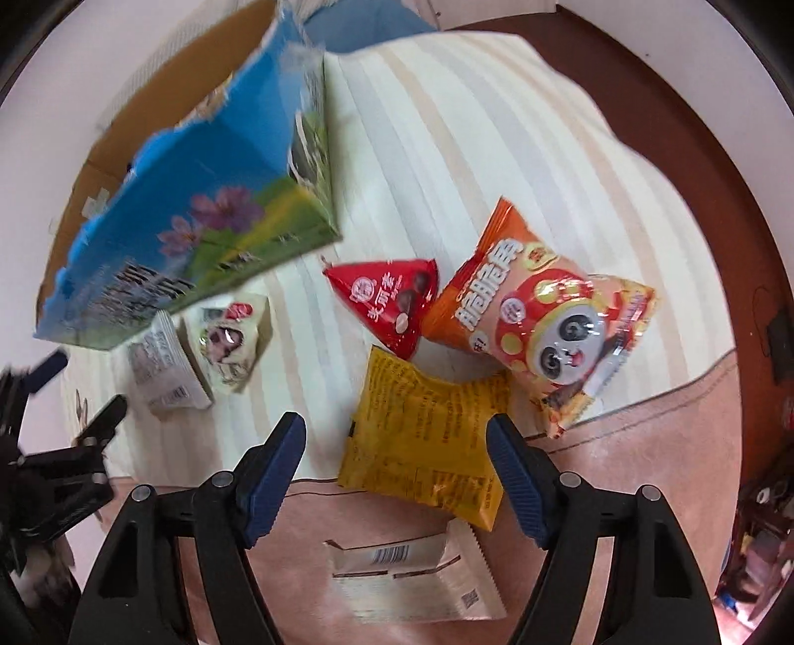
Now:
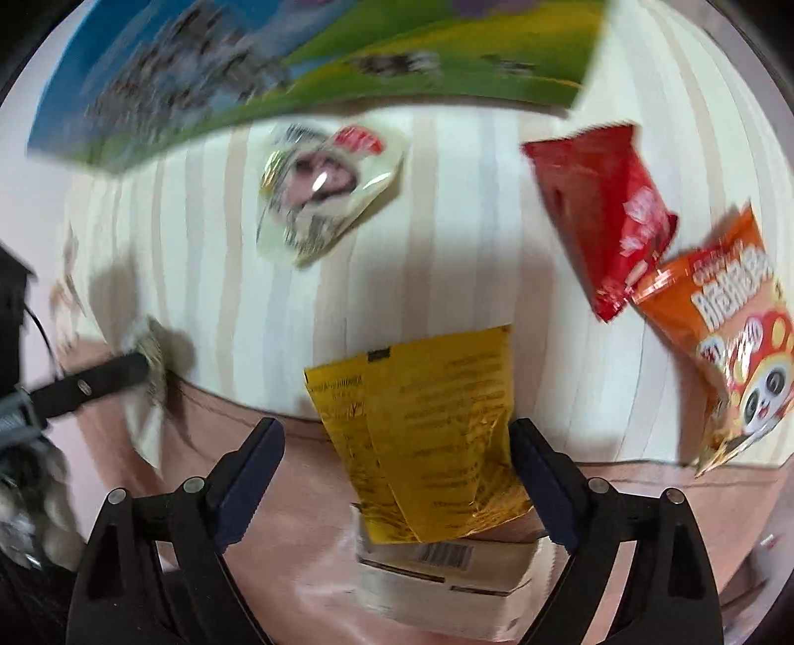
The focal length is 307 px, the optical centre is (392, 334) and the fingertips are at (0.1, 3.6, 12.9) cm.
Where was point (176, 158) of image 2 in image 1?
[147, 334]
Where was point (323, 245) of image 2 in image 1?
[243, 377]
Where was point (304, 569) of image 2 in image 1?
[314, 609]
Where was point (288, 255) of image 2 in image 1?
[227, 388]
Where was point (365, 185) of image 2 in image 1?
[247, 338]
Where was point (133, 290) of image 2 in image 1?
[138, 426]
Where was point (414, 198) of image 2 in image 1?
[280, 330]
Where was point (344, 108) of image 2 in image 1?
[233, 286]
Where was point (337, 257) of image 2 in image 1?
[254, 380]
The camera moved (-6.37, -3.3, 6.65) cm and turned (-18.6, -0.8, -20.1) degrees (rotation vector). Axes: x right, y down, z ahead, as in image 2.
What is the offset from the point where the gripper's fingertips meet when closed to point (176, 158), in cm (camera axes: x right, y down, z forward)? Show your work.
Same point in image 1: (147, 334)
Lens distortion: too large to triangulate
Estimated depth ≈ 14.5 cm
Right of the camera ≈ -15.0 cm
Down from the camera ≈ -12.2 cm
Offset = (right, down, depth) - fingertips = (-15.0, -12.2, 14.5) - (0.1, 3.6, 12.9) = (-15.1, -15.8, 1.6) cm
Between the fingers? no
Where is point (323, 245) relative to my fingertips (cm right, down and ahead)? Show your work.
Same point in image 1: (243, 377)
Lens distortion: too large to triangulate
Estimated depth ≈ 12.2 cm
Right of the camera ≈ -2.9 cm
Down from the camera ≈ -3.7 cm
Offset = (right, down, depth) - fingertips = (-2.9, -3.7, 12.2) - (0.1, 3.6, 12.9) = (-3.0, -7.3, -0.7) cm
Between the fingers? no
